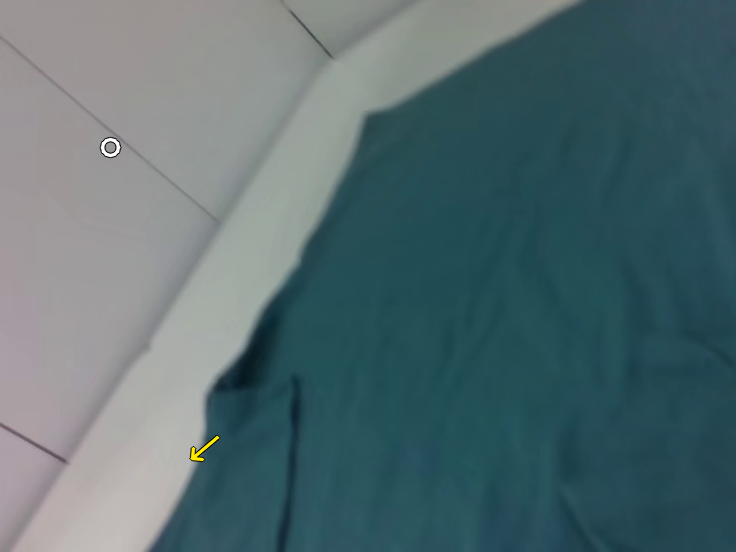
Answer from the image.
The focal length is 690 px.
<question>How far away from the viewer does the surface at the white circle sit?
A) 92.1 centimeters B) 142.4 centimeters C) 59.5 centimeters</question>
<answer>A) 92.1 centimeters</answer>
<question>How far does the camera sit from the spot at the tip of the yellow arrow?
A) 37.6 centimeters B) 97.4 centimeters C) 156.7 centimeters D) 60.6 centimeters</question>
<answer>D) 60.6 centimeters</answer>
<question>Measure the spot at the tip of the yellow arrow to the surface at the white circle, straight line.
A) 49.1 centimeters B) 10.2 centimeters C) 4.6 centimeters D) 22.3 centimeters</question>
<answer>A) 49.1 centimeters</answer>
